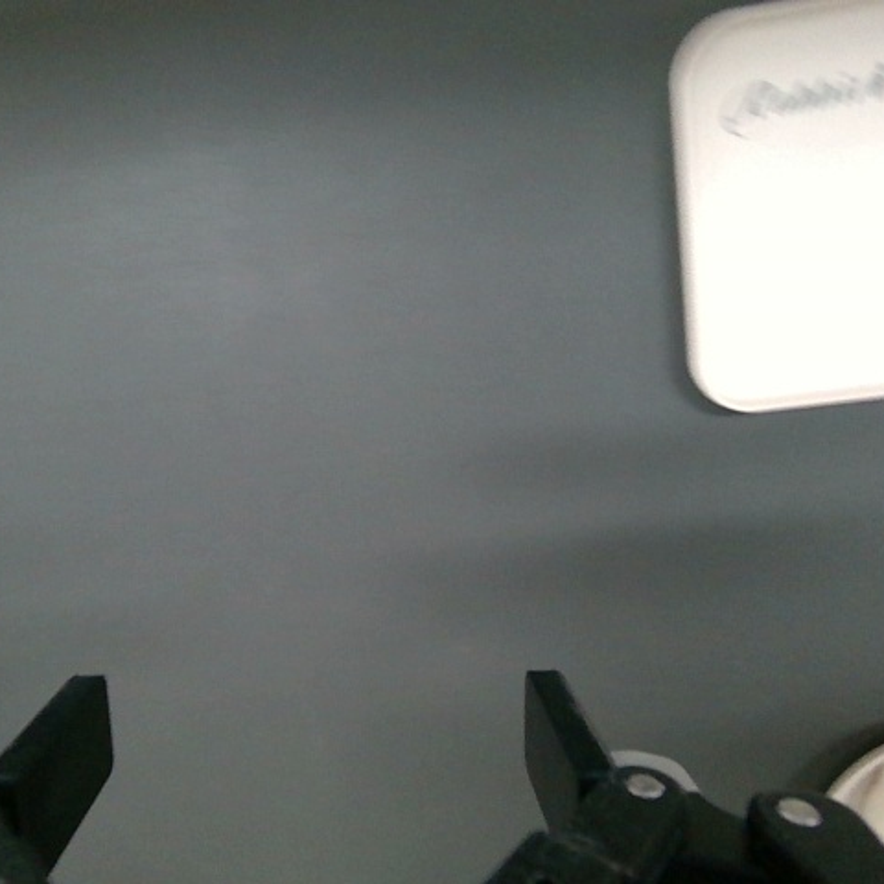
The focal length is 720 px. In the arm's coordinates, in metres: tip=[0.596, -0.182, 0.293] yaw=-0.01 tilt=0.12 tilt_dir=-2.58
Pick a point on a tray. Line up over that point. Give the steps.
Tray: pixel (820, 203)
Spot straight below the gripper: (396, 476)
Gap right in the picture ≈ 0.241 m
Gap up in the picture ≈ 0.159 m
Picture right, in the arm's axes = (cos(yaw), sin(yaw)) = (cos(-0.01), sin(-0.01)) = (1.000, -0.010)
Picture up, in the arm's axes = (-sin(yaw), cos(yaw)) = (0.010, 1.000)
Move = gap right · picture right + gap up · picture up = 0.241 · (1.000, -0.010) + 0.159 · (0.010, 1.000) = (0.243, 0.157) m
Goal = tip + move = (0.596, -0.182) + (0.243, 0.157) = (0.839, -0.025) m
Distance to move = √(0.243² + 0.157²) = 0.289 m
Lined up before the move (within 0.02 m)? 0.289 ≥ 0.02, so no
